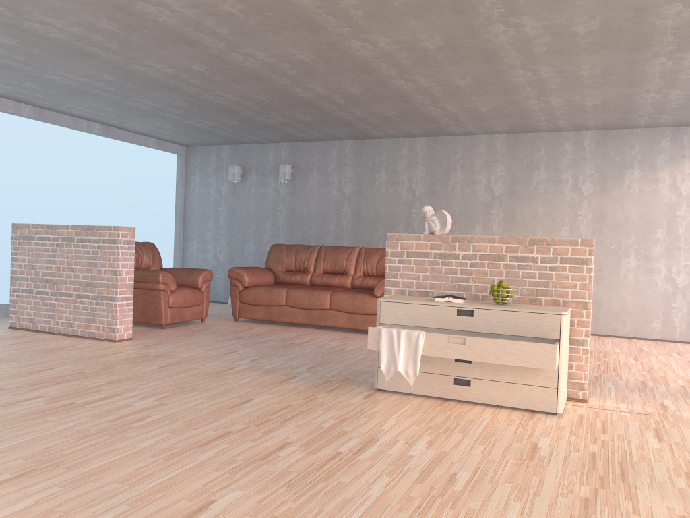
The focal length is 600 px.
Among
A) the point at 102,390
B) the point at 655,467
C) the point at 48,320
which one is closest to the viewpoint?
the point at 655,467

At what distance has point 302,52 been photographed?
4.74m

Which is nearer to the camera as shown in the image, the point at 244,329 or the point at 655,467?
the point at 655,467

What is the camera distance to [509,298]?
3781 millimetres

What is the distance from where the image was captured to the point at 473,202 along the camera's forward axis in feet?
25.5

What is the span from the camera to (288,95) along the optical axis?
610cm

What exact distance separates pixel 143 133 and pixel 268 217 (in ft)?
7.04

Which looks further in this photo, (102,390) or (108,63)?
(108,63)

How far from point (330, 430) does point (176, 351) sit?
2474 millimetres

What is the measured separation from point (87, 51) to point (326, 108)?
101 inches

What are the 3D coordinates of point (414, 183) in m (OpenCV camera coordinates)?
(0.94, -1.03, 8.11)

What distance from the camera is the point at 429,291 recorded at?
4.27m

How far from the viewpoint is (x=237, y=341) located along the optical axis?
574cm

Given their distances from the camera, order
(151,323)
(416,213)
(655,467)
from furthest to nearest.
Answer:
(416,213), (151,323), (655,467)

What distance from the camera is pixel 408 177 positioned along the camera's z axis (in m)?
8.14

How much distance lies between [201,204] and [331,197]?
228 cm

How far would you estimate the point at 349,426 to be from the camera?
3143 millimetres

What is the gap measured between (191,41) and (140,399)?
2704 mm

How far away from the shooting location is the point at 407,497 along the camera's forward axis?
7.45ft

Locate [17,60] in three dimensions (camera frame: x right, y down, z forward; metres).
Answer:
(-2.88, -1.74, 5.24)

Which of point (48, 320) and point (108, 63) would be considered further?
point (48, 320)

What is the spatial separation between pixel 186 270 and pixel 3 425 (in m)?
4.17

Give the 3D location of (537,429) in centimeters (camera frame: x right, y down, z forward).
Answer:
(104, 92, 322)
